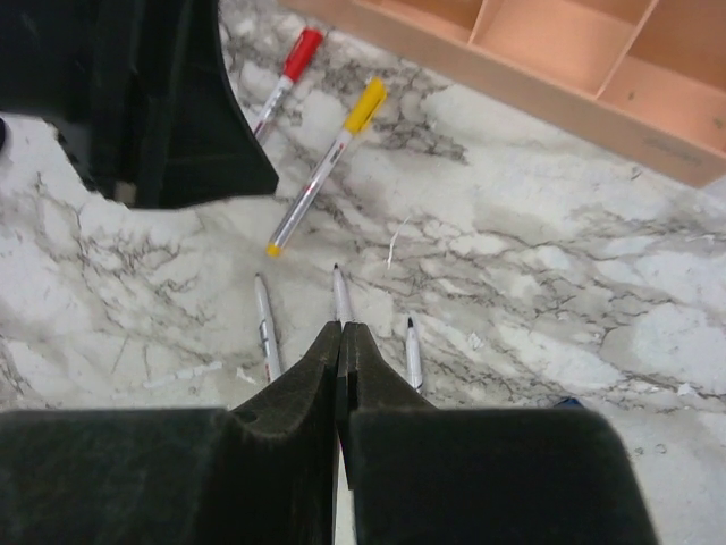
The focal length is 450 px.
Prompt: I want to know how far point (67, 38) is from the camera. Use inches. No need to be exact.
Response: 6 inches

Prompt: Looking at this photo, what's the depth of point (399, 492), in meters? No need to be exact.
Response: 0.03 meters

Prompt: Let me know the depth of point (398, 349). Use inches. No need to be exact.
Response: 11 inches

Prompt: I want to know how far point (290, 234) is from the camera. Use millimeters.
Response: 307 millimeters

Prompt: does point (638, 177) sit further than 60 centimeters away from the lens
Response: No

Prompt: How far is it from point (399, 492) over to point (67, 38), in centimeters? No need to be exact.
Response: 18 centimeters

